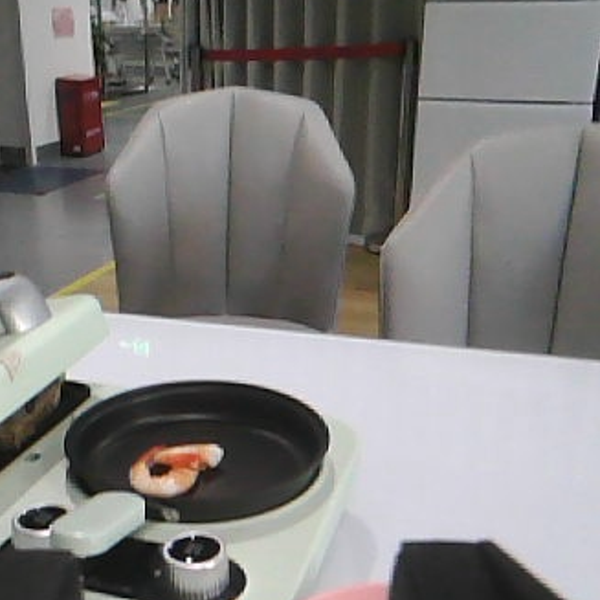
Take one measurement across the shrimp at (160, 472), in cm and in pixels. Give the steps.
Actual size ~ 4.8 cm
Edges: (129, 474), (207, 469)
Size in pixels = sqrt((207 - 129)**2 + (474 - 469)**2) = 78 px
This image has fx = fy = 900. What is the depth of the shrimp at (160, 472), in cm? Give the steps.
Distance = focal length * actual size / size in pixels = 900 * 4.8 / 78 = 55.4 cm
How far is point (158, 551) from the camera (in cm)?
47.3
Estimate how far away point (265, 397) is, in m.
0.616
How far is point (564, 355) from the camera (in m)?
1.307
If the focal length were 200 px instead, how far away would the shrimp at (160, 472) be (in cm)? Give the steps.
Distance = focal length * actual size / size in pixels = 200 * 4.8 / 78 = 12.3 cm
